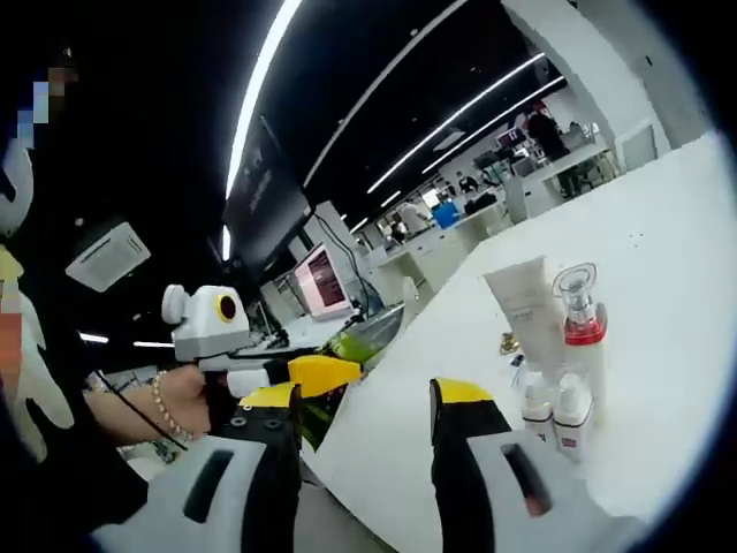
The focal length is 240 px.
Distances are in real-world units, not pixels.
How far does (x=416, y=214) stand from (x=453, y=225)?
2296 mm

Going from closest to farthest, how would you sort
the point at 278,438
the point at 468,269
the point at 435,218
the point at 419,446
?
the point at 278,438 → the point at 419,446 → the point at 468,269 → the point at 435,218

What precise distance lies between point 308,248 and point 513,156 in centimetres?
498.2

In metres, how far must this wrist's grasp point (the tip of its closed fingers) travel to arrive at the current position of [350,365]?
0.036

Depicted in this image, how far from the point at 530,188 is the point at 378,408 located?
230.3cm

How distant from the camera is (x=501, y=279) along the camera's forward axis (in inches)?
7.27

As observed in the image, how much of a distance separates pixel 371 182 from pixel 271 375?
5.532m

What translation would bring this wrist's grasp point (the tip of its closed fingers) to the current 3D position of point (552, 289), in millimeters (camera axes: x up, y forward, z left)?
(45, 17, -130)

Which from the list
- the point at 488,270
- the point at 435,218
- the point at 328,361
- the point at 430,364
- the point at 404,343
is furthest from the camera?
the point at 435,218

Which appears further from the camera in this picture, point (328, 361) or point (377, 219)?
point (377, 219)

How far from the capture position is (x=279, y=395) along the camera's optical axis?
9.0 centimetres

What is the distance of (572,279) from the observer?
0.132 meters

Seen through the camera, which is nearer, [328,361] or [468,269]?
[328,361]

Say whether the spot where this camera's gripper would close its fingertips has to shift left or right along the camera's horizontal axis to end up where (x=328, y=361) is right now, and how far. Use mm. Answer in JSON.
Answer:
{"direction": "left", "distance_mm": 36}

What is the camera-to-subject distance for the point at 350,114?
2668 mm

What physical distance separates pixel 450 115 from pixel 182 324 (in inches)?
208.67

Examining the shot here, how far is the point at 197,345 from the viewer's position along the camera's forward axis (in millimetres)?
165

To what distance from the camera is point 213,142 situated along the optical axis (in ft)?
5.814

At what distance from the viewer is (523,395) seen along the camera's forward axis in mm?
140

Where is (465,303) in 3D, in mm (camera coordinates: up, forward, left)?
(-75, 638, -280)

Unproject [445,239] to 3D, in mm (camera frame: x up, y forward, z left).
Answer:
(441, 2727, -931)

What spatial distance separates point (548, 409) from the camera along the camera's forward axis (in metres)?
0.123

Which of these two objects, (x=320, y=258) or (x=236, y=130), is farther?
(x=236, y=130)

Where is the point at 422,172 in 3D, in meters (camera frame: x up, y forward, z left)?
(2.554, 5.461, -1.379)

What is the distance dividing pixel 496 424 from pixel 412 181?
603.0 centimetres

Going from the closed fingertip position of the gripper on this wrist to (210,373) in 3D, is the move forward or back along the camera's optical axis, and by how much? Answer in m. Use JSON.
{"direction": "forward", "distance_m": 0.032}

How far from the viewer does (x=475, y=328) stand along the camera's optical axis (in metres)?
0.487
